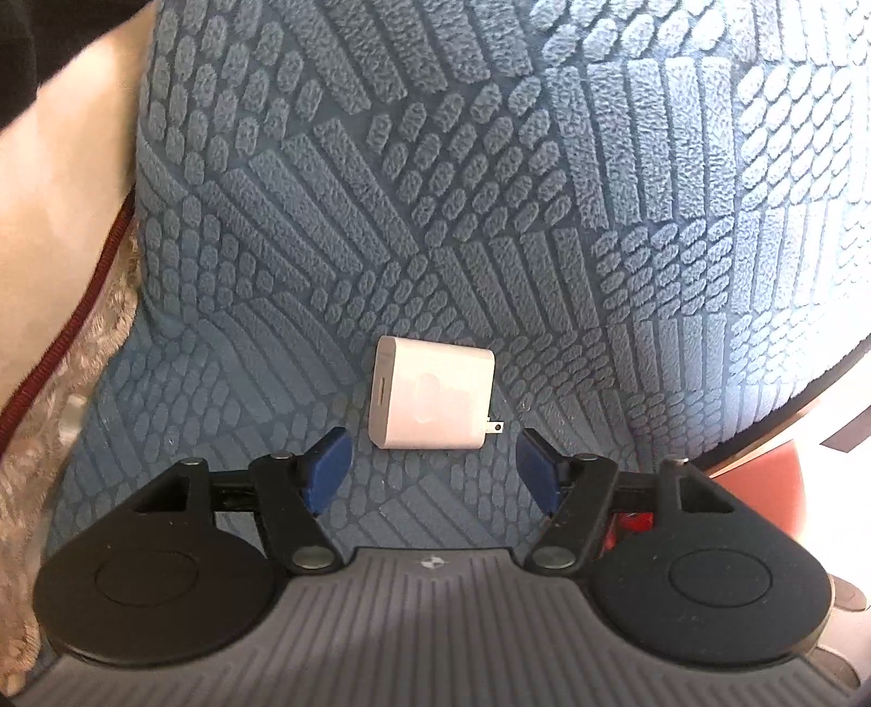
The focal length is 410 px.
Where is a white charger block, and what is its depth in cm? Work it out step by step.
Location: (430, 391)
Endpoints: (372, 392), (490, 392)
Apparent size = 490 - 372 = 118 px
True size ≈ 5.6 cm
Distance = focal length · true size / apparent size = 410 · 5.6 / 118 = 19.5 cm
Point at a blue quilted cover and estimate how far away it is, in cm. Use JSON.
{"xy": [624, 197], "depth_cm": 12.2}
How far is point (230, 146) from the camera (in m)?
0.106
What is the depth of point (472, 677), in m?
0.037
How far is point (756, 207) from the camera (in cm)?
11.0
